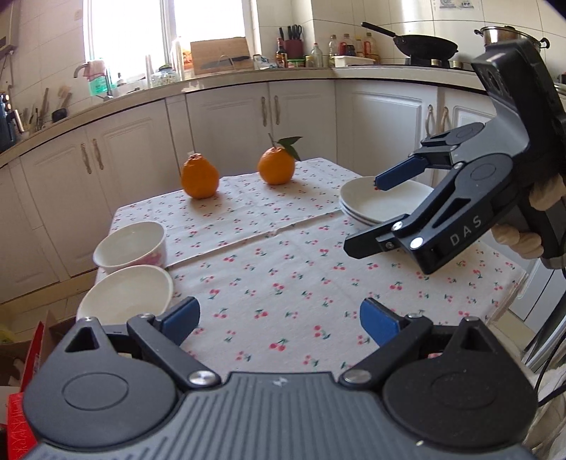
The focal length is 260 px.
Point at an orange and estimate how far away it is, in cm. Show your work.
Pixel: (199, 176)
Endpoints: (186, 192), (211, 164)
Size in the image = sqrt((211 - 186)**2 + (192 - 164)**2) = 38 px
Real size ~ 7.6 cm
Distance = focal length * real size / size in the image = 260 * 7.6 / 38 = 52.0 cm
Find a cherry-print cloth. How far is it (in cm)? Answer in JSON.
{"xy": [278, 288], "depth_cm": 30.0}
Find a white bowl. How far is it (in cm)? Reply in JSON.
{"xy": [138, 243], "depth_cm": 34.6}
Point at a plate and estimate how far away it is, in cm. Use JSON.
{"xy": [366, 202], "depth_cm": 43.7}
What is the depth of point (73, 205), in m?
0.919
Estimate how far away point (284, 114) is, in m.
1.173
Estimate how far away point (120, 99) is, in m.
0.797
